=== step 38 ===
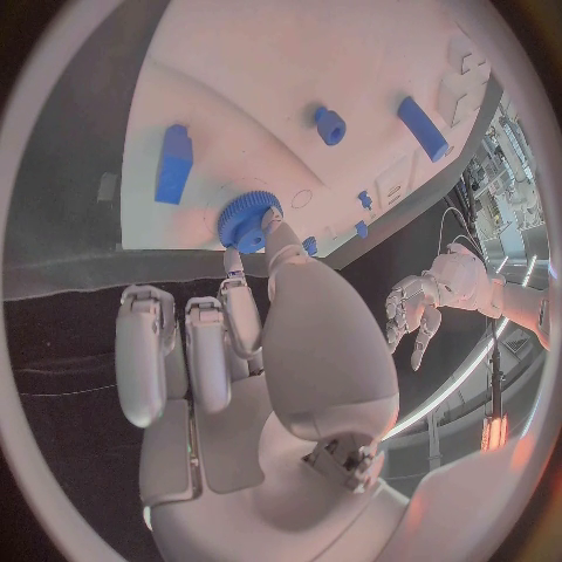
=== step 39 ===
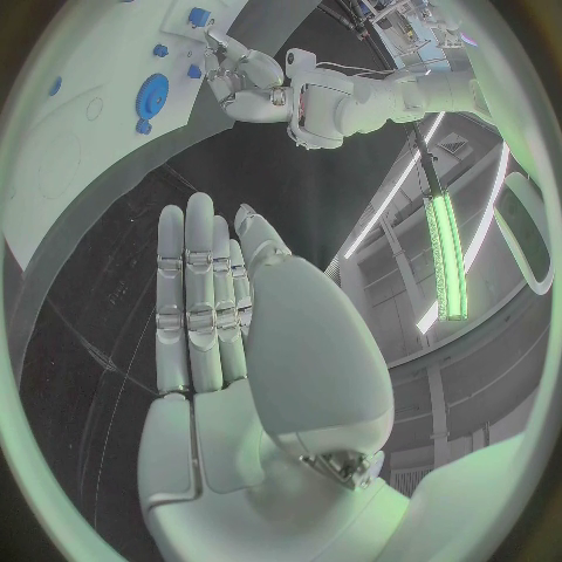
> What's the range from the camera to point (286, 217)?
119.1 centimetres
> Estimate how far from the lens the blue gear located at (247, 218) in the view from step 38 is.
12.2 centimetres
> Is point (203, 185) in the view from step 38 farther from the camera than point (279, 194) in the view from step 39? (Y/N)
N
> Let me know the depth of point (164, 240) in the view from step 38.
11.6 centimetres
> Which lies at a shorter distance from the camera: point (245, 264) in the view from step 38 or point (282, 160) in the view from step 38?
Point (282, 160) in the view from step 38
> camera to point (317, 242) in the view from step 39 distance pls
136.4 centimetres
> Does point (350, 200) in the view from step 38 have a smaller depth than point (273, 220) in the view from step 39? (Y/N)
Y
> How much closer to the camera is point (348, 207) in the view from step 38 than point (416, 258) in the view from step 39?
183.6 centimetres
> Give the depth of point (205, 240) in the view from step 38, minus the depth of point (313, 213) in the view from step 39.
-106.2 centimetres
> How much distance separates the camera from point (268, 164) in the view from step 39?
95.5 centimetres
